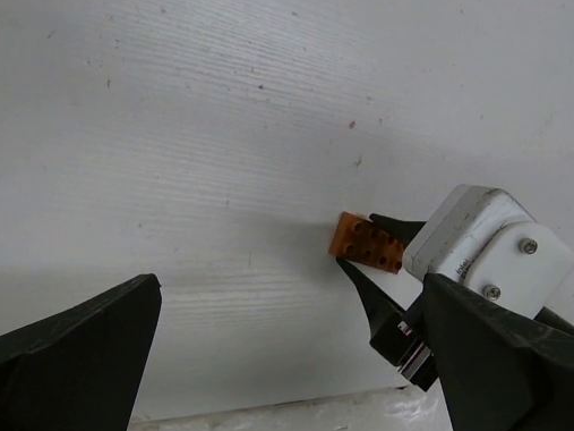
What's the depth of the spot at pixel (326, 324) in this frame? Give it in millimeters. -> 326 mm
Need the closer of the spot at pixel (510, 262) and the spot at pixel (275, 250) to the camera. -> the spot at pixel (510, 262)
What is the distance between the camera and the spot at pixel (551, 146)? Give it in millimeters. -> 410 mm
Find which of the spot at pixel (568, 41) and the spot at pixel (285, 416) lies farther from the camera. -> the spot at pixel (568, 41)
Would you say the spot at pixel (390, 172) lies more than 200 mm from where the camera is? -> yes
